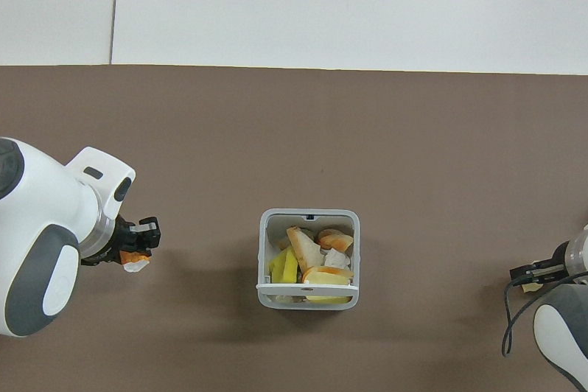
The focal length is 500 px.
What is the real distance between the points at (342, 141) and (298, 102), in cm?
10.8
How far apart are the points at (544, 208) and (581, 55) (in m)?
0.308
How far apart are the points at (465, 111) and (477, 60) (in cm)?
10.6
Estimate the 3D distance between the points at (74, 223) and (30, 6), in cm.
68.7
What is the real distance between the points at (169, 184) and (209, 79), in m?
0.210
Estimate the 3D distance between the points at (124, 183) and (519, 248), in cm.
65.5
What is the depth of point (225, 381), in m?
0.853
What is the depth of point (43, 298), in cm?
46.1
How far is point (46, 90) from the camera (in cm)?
92.5
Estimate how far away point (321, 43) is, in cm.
94.3
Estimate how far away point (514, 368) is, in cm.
85.8
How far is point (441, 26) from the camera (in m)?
0.954
